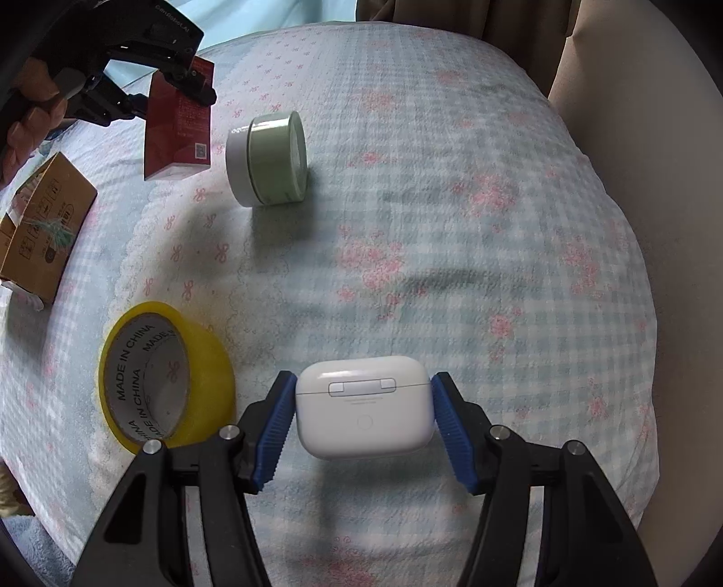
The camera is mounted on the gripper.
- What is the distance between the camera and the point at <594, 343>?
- 143mm
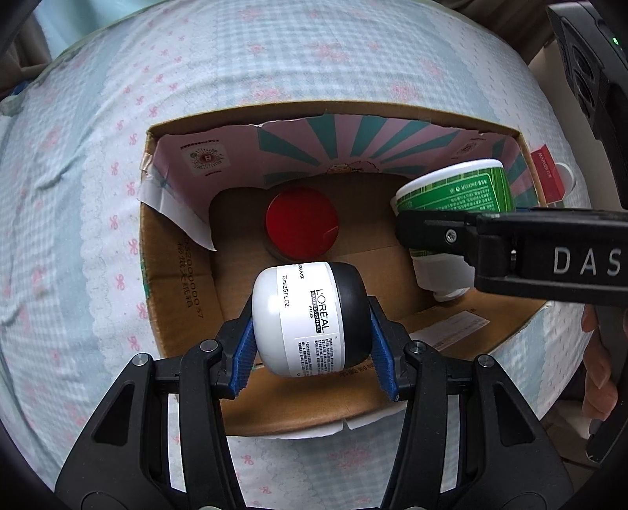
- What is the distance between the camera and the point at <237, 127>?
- 125mm
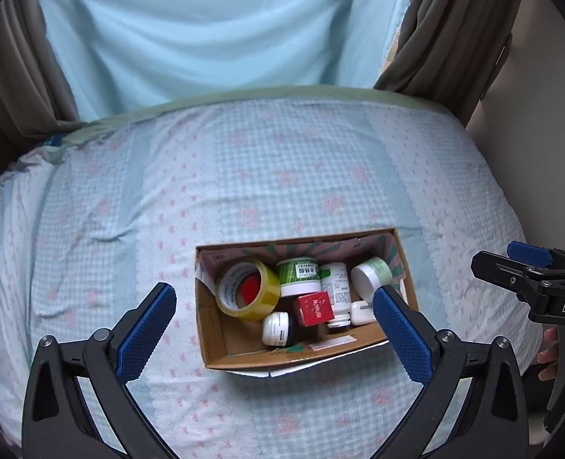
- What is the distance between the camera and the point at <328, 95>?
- 655mm
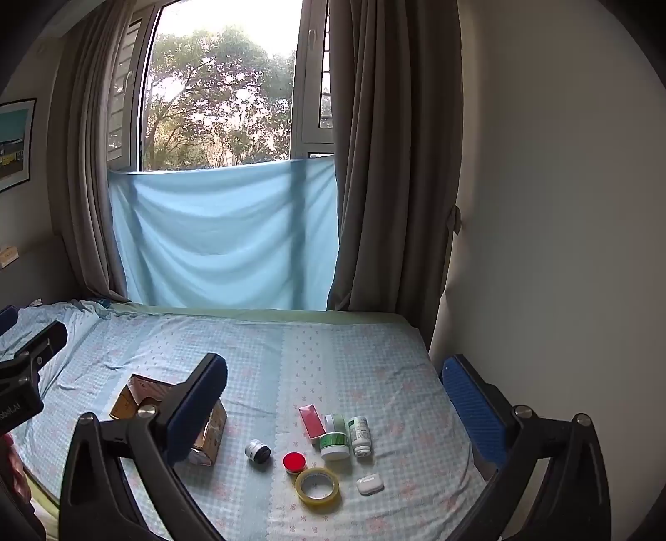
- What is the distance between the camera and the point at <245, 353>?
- 812mm
